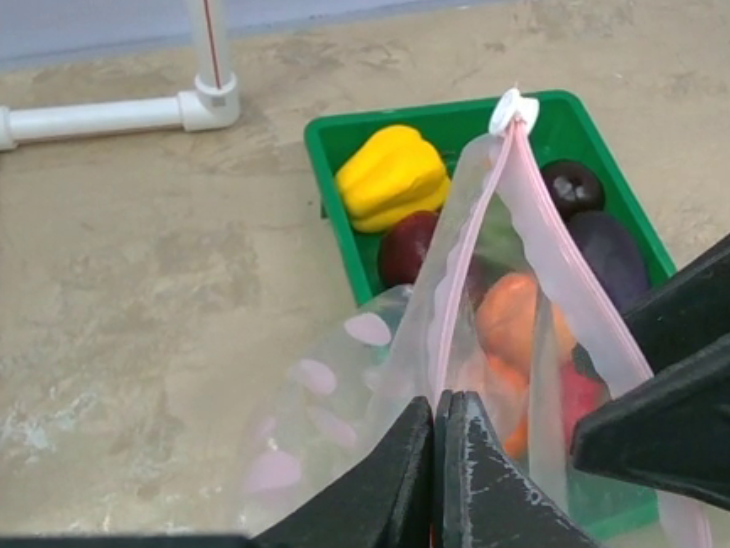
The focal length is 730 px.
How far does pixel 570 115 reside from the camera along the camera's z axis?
62.7 centimetres

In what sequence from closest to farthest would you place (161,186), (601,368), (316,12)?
1. (601,368)
2. (161,186)
3. (316,12)

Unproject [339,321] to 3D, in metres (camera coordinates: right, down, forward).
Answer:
(-0.017, 0.036, 0.565)

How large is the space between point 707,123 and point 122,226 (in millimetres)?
570

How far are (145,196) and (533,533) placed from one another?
584mm

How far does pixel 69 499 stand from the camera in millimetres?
485

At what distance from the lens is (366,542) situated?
0.073m

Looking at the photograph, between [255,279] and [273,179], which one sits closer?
[255,279]

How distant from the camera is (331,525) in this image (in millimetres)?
81

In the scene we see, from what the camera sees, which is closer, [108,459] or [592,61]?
[108,459]

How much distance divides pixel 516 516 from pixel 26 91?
694mm

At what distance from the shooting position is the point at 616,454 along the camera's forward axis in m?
0.164

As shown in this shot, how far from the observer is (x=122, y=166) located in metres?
0.635

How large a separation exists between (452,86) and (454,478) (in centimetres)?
66.3

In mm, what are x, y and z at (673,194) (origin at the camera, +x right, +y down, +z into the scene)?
(296, -76, 659)

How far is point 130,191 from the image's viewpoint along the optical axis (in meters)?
0.623

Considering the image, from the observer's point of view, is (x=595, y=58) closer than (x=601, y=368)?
No

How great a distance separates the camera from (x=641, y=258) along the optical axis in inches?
20.97

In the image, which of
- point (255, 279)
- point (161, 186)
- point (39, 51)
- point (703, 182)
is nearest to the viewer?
point (255, 279)

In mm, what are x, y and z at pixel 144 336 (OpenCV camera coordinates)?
(-154, 45, 550)

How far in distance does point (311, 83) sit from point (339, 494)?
0.653 meters

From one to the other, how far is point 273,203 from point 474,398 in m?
0.506

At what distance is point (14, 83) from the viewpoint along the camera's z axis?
68.2 cm
